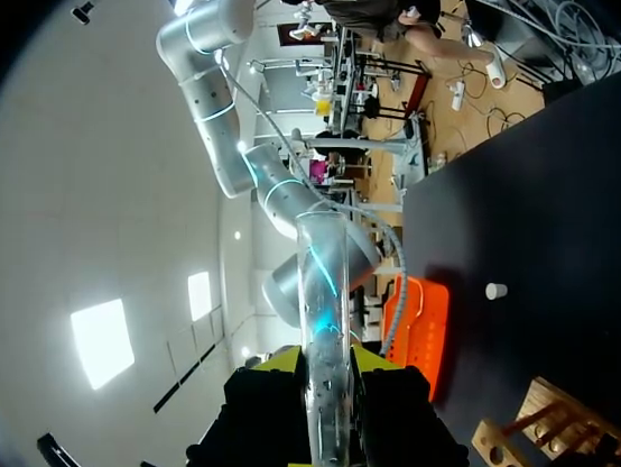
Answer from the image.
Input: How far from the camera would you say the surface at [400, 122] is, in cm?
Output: I'd say 257.3 centimeters.
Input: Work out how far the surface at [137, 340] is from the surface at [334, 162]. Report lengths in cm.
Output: roughly 424.2 centimeters
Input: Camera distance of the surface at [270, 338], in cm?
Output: 514.0 centimeters, roughly.
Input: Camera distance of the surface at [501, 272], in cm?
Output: Approximately 24.5 centimeters.
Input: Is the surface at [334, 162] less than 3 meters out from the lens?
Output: No.
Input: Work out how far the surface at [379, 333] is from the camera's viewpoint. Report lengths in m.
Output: It's roughly 3.381 meters from the lens.
